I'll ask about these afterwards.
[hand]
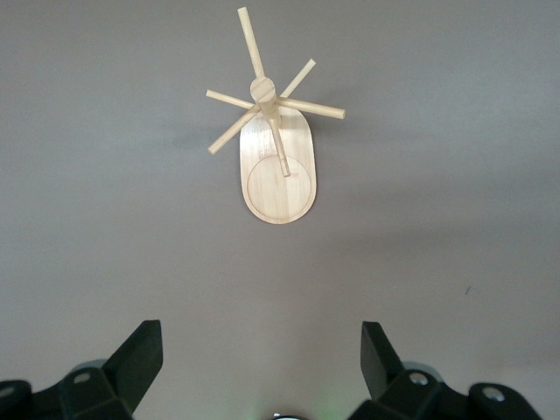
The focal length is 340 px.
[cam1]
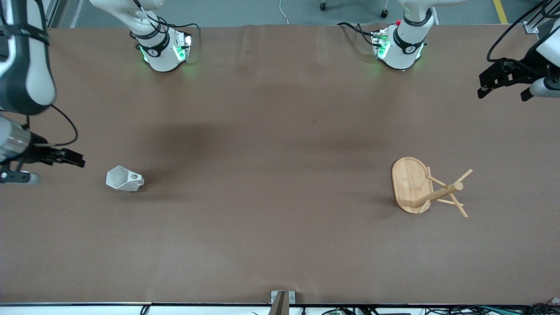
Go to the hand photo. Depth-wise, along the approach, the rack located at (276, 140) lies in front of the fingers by 31.1 centimetres.
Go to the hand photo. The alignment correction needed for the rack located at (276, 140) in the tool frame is 0.1 centimetres to the right and 13.5 centimetres up.
